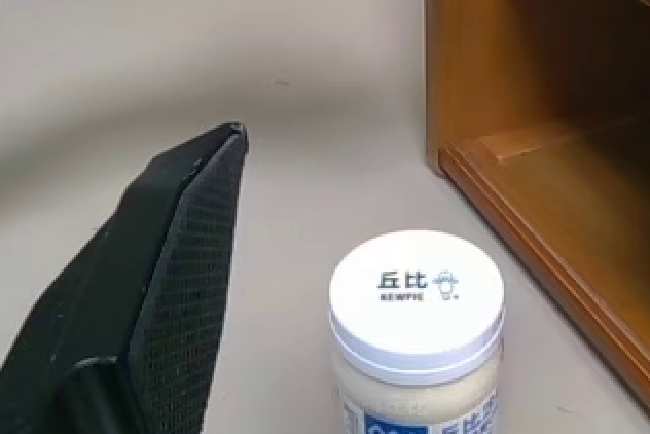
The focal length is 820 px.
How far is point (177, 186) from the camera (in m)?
0.088
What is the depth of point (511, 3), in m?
0.362
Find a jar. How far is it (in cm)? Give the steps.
Location: (414, 295)
Edge pixels: (334, 369), (498, 369)
Size in pixels = 498 − 334 = 164 px
Actual size ≈ 4.6 cm
Distance = focal length × actual size ÷ size in pixels = 820 × 4.6 ÷ 164 = 23.0 cm
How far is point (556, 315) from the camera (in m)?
0.327
